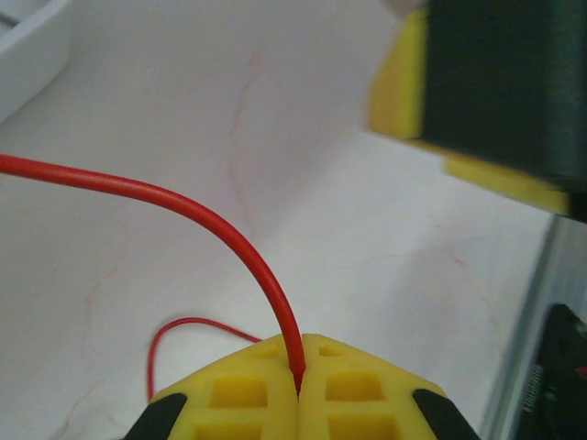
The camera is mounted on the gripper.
please estimate depth for pixel column 13, row 126
(in m)
Answer: ~0.20 m.
Please give distance of pixel column 204, row 199 from pixel column 397, row 101. (in m)
Answer: ~0.17 m.
depth from camera for pixel column 149, row 418
(in m)
Answer: ~0.06 m.
quick q: pixel column 544, row 250 farther from cam than pixel column 470, row 104?
Answer: Yes.
What's the camera depth reading for pixel column 26, row 49, in m?
Answer: ~0.17 m.
So how far is pixel column 544, row 250 from pixel column 13, row 126, in m?
Answer: ~0.47 m.
does the camera sit more than 0.1 m from pixel column 204, row 199
Answer: Yes.
Say the depth of pixel column 397, row 101. (in m)
Answer: ~0.10 m.
